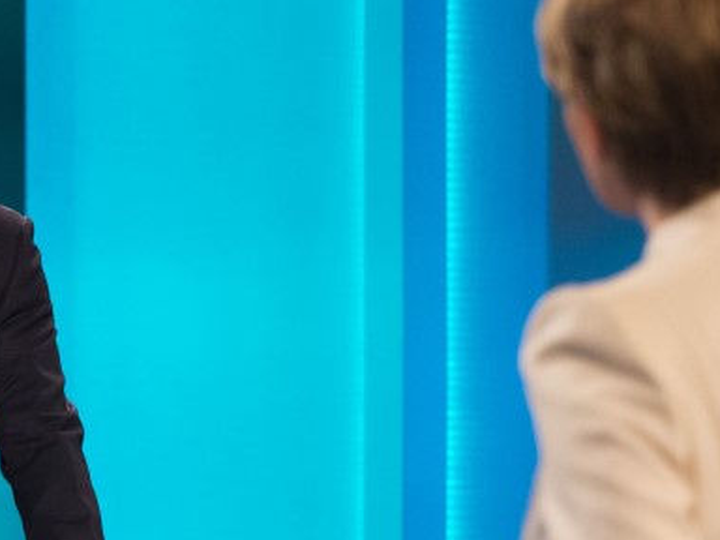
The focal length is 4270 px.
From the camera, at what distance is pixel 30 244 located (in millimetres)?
6777

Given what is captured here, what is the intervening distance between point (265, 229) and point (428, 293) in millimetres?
413

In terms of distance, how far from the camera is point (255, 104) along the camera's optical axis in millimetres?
9515

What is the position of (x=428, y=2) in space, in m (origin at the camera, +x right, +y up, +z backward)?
(0.15, 0.59, -9.41)

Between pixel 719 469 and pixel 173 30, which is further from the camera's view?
pixel 173 30

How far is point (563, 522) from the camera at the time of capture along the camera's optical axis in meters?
2.88

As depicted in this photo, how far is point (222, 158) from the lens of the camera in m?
9.48

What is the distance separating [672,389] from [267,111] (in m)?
6.71

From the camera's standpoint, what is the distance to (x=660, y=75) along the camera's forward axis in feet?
9.96

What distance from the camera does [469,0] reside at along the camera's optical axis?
930 centimetres

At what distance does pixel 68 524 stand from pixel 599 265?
9.33ft

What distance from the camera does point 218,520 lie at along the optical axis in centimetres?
938

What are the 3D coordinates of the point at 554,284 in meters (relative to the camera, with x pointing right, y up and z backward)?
(0.41, -0.03, -9.04)

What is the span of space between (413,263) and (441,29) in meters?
0.54

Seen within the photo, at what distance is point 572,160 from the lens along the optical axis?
29.8 feet

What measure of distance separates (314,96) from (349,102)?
0.32 ft

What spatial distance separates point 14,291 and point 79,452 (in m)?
0.28

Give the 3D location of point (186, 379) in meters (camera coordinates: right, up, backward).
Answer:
(-0.38, -0.24, -9.39)

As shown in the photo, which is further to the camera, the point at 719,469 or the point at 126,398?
the point at 126,398

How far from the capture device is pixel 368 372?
9.48 meters
